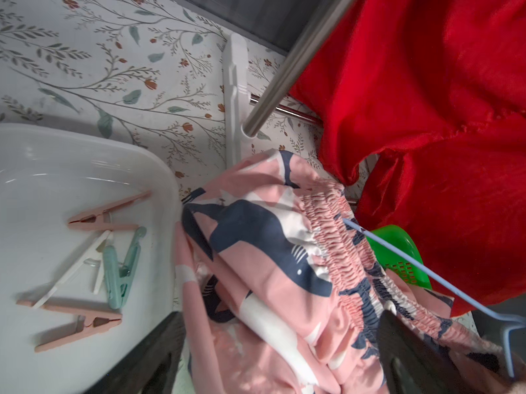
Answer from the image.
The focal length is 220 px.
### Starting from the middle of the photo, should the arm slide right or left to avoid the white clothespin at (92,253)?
right

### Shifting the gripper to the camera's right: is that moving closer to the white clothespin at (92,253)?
no

